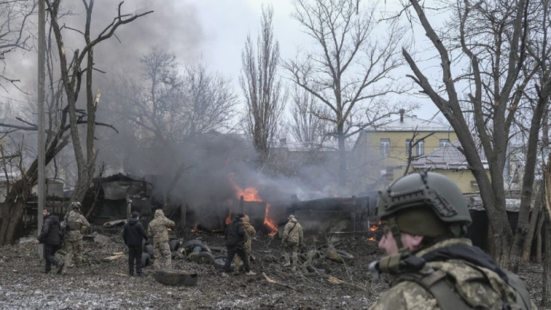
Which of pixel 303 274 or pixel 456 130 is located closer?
pixel 456 130

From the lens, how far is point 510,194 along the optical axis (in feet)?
80.6

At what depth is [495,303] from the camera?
203 cm

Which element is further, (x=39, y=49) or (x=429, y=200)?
(x=39, y=49)

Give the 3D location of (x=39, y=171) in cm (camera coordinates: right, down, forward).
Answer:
(-622, 43, 1412)

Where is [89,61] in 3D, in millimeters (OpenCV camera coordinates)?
(-5871, -2960, 16922)

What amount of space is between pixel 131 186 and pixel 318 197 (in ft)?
32.7

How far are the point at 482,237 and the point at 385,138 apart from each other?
33924 mm

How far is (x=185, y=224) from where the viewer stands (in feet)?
74.8

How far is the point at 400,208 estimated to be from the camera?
88.2 inches

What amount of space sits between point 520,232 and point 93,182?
17902 mm

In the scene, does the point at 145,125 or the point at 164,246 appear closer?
the point at 164,246

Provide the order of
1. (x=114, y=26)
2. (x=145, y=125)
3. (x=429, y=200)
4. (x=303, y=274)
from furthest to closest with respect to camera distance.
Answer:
(x=145, y=125) → (x=114, y=26) → (x=303, y=274) → (x=429, y=200)

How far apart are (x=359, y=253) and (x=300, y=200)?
726 cm

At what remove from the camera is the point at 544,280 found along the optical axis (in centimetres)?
915

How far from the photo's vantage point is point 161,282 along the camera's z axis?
11.8 metres

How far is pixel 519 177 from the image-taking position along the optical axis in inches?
1226

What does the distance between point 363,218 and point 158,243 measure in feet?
34.7

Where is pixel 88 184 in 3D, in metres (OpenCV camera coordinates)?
(-5.83, 0.93, 16.69)

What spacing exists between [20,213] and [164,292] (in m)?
9.56

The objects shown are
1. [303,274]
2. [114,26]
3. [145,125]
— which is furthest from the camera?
[145,125]

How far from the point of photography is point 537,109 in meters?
8.21

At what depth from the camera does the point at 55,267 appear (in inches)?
539
